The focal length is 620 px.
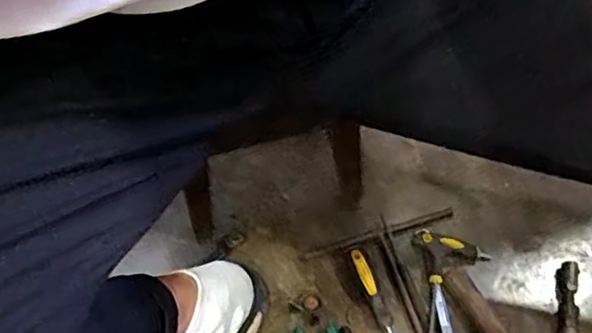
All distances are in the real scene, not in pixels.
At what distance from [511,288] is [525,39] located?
376 millimetres

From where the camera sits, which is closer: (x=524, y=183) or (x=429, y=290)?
(x=429, y=290)

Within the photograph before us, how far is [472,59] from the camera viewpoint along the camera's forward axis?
485mm

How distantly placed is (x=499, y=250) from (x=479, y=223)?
4.4 cm

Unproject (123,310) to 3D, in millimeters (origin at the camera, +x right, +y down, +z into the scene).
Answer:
(-139, 117, 495)

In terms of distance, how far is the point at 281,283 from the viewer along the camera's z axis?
75.4 centimetres

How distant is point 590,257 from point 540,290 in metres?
0.077

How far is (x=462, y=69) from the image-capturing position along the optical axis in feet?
1.594

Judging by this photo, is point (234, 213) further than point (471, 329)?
Yes

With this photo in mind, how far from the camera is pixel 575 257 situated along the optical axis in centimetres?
75.3

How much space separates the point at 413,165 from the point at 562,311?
265mm

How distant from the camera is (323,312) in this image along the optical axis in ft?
2.373

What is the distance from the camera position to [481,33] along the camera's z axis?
19.03 inches

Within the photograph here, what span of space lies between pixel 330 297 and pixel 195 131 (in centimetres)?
36.2

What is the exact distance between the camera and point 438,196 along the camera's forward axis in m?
0.822

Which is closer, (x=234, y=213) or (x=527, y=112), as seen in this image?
(x=527, y=112)

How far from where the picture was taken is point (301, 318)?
2.392 ft

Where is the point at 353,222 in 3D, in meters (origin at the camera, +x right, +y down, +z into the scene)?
(0.074, 0.073, 0.786)

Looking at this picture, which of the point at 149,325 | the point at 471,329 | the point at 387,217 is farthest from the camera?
the point at 387,217

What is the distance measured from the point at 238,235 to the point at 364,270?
16.8 cm

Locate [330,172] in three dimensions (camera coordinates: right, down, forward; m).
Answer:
(0.046, 0.010, 0.833)

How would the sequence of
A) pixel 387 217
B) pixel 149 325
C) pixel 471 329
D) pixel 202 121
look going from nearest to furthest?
pixel 202 121 < pixel 149 325 < pixel 471 329 < pixel 387 217

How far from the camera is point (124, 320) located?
1.613 ft
